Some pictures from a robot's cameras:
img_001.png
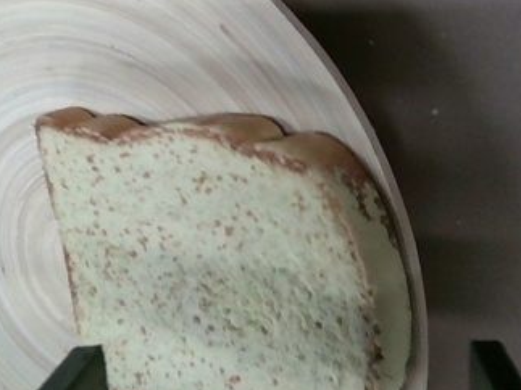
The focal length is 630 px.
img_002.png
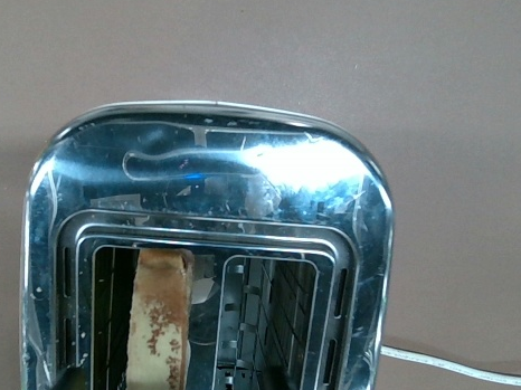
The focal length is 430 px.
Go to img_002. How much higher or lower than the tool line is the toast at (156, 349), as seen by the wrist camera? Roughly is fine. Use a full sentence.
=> The up/down move of the end effector in its own frame that lines it up with the toast at (156, 349) is 2 cm up.
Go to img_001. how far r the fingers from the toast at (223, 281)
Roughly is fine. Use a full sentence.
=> The toast at (223, 281) lies roughly 5 cm from the fingertips.
